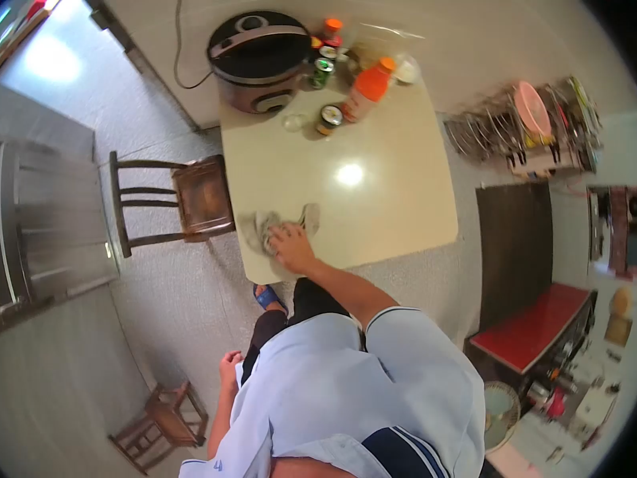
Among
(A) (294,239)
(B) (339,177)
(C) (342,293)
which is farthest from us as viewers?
(B) (339,177)

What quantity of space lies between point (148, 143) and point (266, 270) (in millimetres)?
1070

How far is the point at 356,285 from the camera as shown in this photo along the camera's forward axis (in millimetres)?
476

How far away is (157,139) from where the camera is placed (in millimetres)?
1044

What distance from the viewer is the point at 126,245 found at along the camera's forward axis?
0.60m

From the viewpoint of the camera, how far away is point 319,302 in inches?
32.25

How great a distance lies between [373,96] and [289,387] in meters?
0.68

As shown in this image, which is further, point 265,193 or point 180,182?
point 180,182

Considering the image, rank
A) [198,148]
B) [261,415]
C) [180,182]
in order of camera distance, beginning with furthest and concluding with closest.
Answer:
[198,148], [180,182], [261,415]

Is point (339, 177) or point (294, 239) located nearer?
point (294, 239)

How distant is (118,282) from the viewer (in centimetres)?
101.7

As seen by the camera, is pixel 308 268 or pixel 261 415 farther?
pixel 308 268

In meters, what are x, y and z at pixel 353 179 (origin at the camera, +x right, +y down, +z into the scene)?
(0.112, -0.186, 0.747)

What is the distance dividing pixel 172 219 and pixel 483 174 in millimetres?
2026

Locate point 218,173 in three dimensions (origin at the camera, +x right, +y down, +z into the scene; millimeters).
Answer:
(-408, -273, 917)

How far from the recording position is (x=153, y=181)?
3.492ft

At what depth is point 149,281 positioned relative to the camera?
1.10 meters

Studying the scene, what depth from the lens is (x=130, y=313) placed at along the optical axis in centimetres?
104.7

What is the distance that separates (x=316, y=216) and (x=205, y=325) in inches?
37.11

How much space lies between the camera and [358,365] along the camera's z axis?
275mm

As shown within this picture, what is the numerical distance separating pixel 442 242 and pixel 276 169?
61.9 cm

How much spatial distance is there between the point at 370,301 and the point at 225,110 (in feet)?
2.14

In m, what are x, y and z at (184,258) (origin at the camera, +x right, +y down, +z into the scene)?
(-0.705, 0.099, 1.149)
